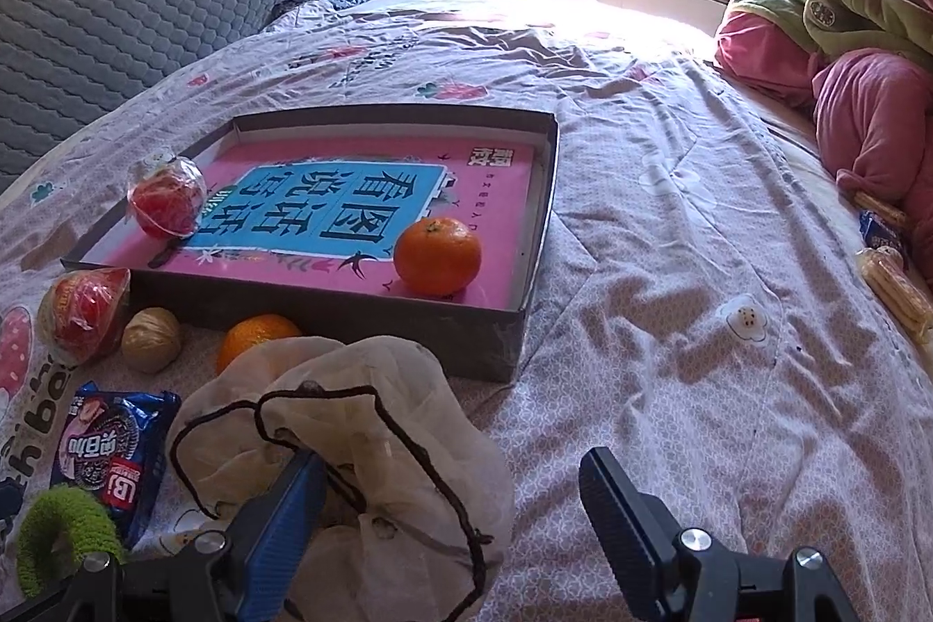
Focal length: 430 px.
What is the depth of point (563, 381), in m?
0.167
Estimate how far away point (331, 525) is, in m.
0.103
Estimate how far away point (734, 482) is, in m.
0.132
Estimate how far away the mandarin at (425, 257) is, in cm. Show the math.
True size ≈ 3.8 cm
Edge pixels: (393, 257), (482, 257)
Size in pixels = 482 − 393 = 89 px
Distance = focal length × true size ÷ size in pixels = 430 × 3.8 ÷ 89 = 18.4 cm
